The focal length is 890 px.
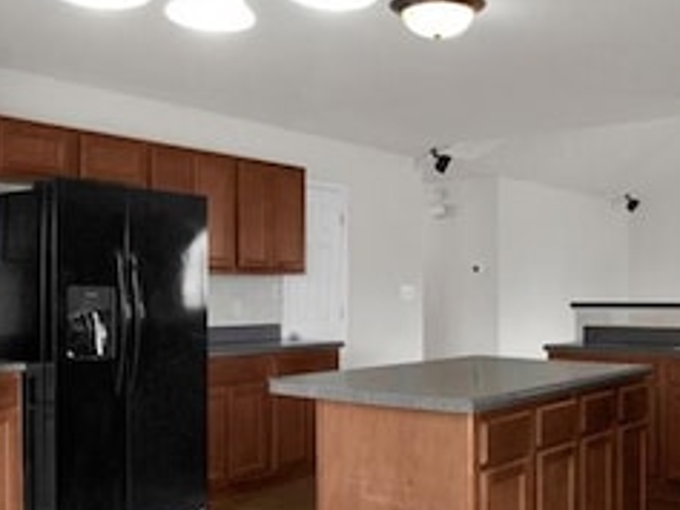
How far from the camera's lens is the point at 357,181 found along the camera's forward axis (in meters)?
7.16

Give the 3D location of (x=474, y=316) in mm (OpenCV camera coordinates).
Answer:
(1454, 667, 9336)

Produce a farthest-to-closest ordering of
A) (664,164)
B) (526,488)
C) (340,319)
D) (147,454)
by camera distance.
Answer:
(664,164), (340,319), (147,454), (526,488)

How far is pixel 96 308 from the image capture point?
4431mm

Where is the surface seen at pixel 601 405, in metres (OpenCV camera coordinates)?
(1.07, 0.62, 3.53)

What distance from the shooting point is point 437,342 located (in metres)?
9.75

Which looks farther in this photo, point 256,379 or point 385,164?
point 385,164

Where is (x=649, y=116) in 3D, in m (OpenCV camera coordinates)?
(2.16, -0.96, 6.08)

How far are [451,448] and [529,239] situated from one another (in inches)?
281

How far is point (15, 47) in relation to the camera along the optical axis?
14.9 ft

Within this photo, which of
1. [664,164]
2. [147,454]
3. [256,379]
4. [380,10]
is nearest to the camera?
[380,10]

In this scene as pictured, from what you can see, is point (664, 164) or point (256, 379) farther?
point (664, 164)

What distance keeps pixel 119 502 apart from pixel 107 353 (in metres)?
0.75

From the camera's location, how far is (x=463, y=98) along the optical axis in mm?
5578

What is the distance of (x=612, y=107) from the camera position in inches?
229

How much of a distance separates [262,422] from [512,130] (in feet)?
9.43

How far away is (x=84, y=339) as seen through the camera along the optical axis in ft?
14.3

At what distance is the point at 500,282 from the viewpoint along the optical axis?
914cm

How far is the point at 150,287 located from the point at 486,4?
2202 mm

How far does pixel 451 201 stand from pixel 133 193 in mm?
5528

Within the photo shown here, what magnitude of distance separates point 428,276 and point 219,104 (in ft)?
15.1

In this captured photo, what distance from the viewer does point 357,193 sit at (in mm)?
7156

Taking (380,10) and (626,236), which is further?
(626,236)
